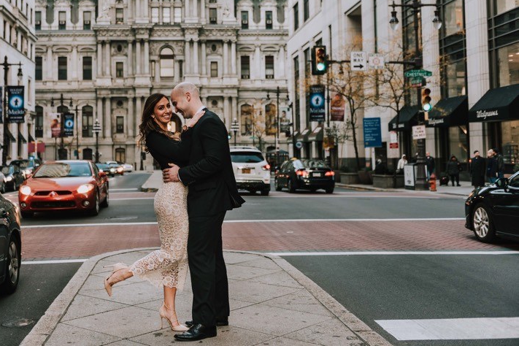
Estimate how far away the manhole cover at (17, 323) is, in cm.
635.2
